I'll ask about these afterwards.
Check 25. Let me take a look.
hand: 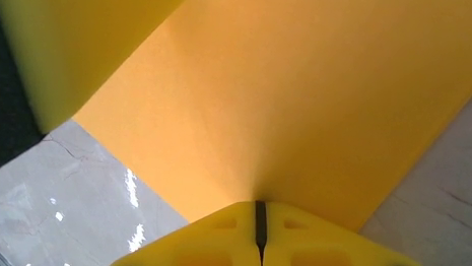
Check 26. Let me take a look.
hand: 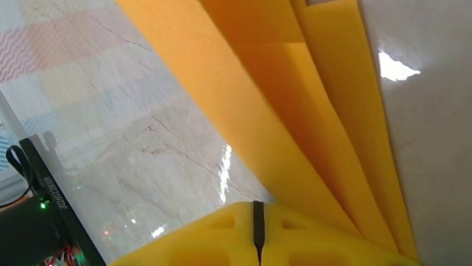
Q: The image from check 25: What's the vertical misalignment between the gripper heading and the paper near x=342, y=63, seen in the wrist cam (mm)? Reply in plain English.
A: Approximately 44mm up.
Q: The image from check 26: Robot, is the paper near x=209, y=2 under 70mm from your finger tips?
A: yes
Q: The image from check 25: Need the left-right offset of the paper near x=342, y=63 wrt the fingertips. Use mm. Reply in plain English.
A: Just about 13mm to the right.
